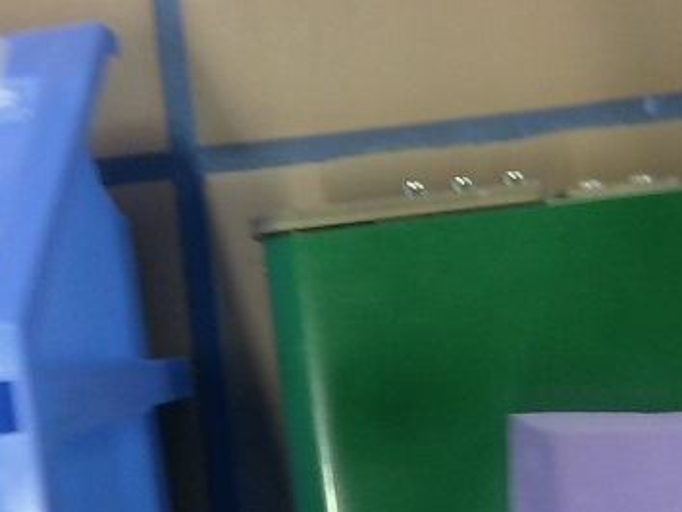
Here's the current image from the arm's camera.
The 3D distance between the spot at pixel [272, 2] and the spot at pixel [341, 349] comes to 14.2 cm.
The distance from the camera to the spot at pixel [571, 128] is 31.0 cm.
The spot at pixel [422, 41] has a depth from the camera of 31.6 cm.
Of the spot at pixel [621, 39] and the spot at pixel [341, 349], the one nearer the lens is the spot at pixel [341, 349].
